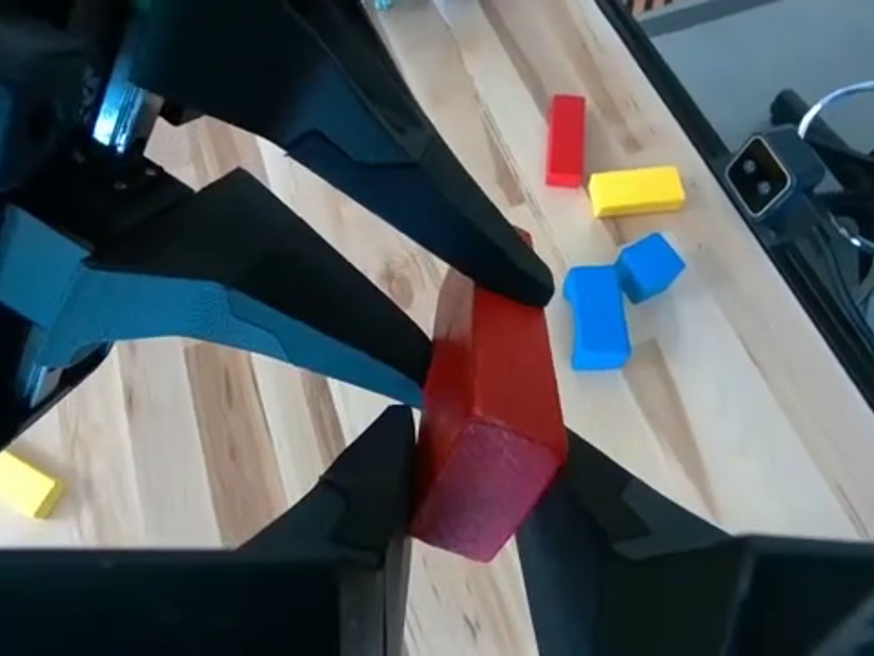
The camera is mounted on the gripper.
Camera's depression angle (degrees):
66
